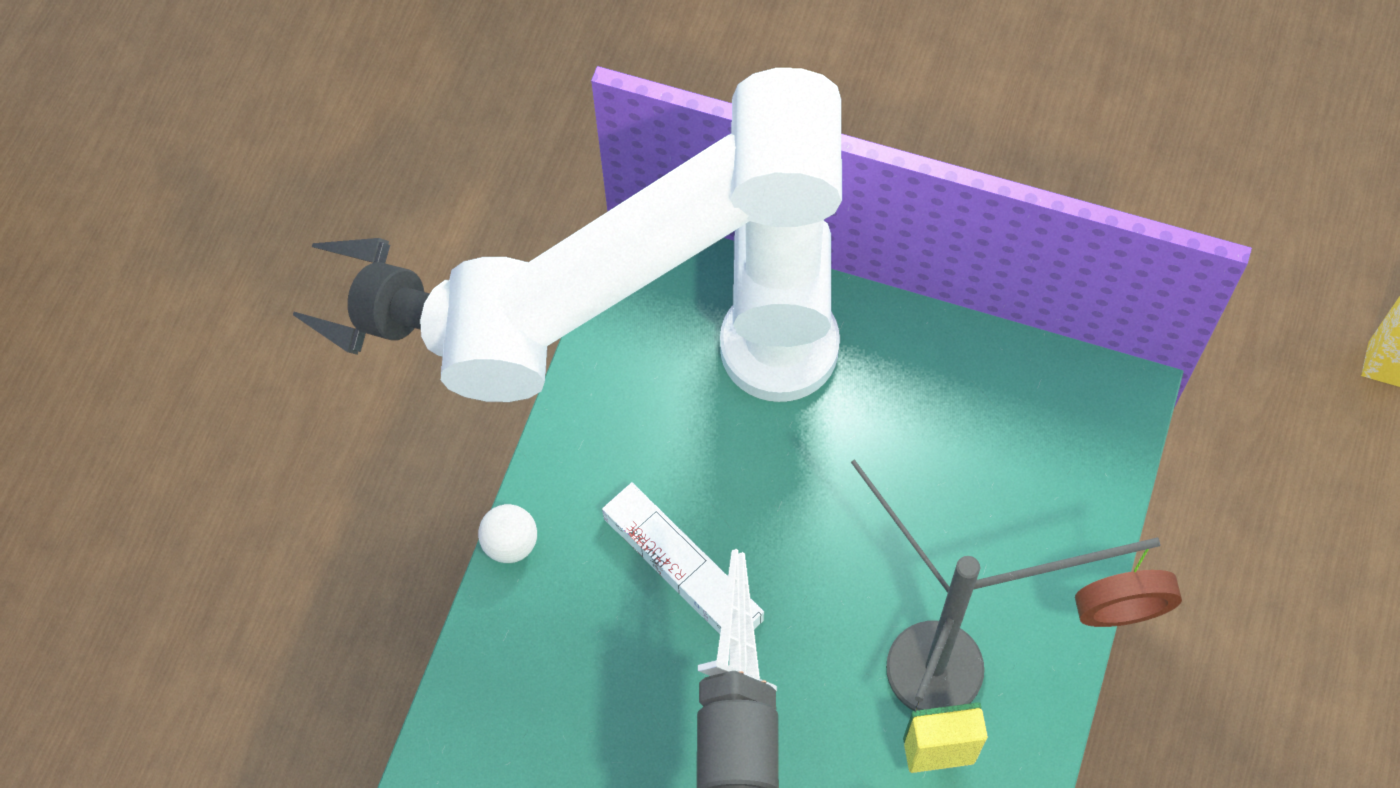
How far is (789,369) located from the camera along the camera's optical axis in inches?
90.24

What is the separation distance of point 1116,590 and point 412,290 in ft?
2.655

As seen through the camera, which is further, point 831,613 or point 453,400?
point 453,400

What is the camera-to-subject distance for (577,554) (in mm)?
2239

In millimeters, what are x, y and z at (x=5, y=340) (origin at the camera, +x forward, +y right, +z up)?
(3248, -1162, 90)

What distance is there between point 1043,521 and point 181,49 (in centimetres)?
196.9

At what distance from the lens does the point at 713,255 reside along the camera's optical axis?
239.7 centimetres

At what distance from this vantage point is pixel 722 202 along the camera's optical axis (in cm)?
191.3

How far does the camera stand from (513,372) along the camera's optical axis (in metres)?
2.006

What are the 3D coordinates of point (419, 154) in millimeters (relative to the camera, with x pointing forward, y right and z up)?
(3383, -489, 417)

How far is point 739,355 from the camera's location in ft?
7.549

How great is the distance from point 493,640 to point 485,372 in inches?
14.03

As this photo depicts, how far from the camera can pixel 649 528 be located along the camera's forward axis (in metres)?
2.213

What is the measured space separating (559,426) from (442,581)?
2.727ft

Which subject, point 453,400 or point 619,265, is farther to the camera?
point 453,400

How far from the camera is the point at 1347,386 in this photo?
124.79 inches

